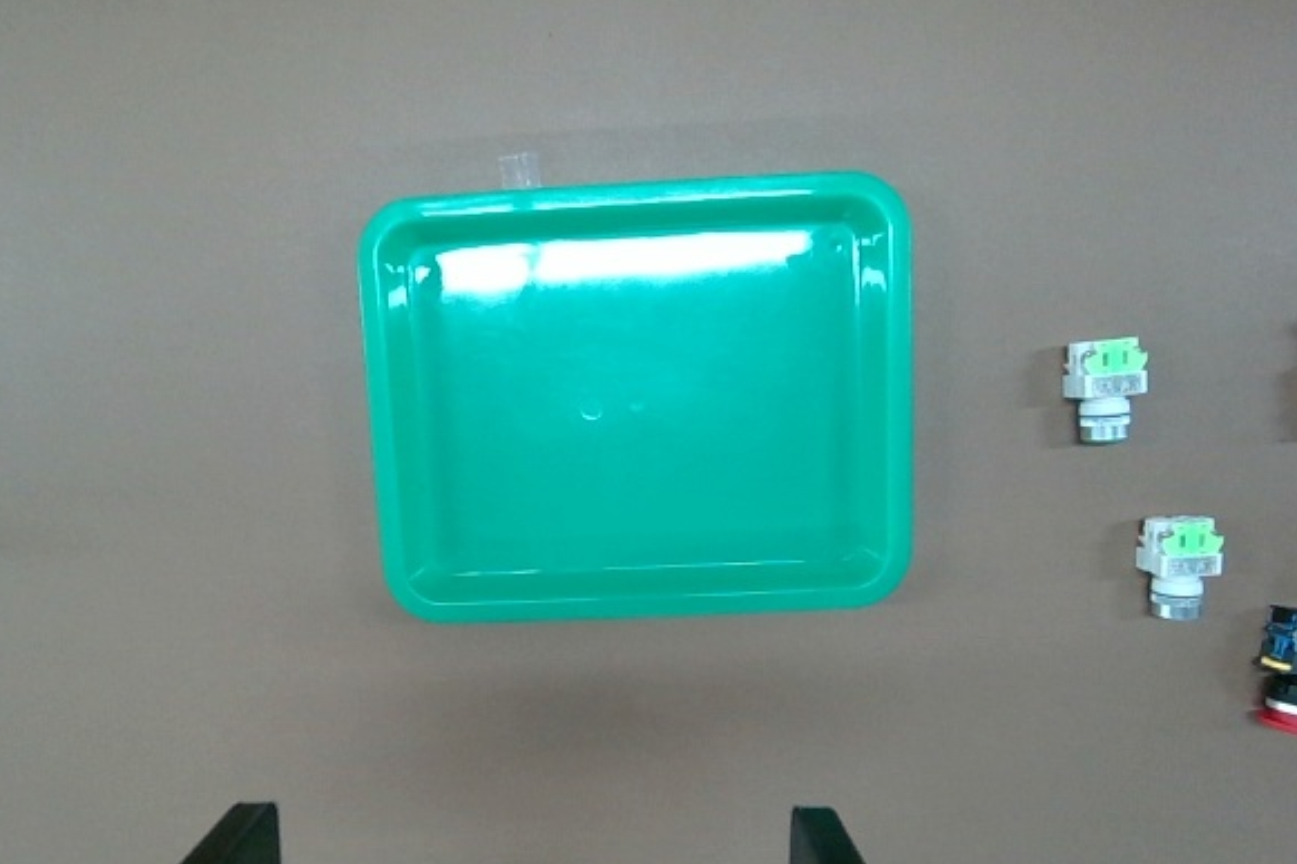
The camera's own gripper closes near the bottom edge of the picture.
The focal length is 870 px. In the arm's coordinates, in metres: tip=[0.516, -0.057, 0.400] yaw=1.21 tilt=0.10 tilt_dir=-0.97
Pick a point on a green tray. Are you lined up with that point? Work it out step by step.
Green tray: pixel (641, 387)
Going straight down, the gripper lands at: (611, 490)
Gap right in the picture ≈ 0.020 m
Gap up in the picture ≈ 0.066 m
Picture right, in the arm's axes = (cos(yaw), sin(yaw)) = (cos(1.21), sin(1.21)) = (0.353, 0.936)
Picture up, in the arm's axes = (-sin(yaw), cos(yaw)) = (-0.936, 0.353)
Move = gap right × picture right + gap up × picture up = 0.020 × (0.353, 0.936) + 0.066 × (-0.936, 0.353) = (-0.055, 0.042) m
Target = tip + move = (0.516, -0.057) + (-0.055, 0.042) = (0.461, -0.015) m
Length of the move = √((-0.055)² + 0.042²) = 0.069 m
Lined up (within 0.02 m)? 0.069 ≥ 0.02, so no
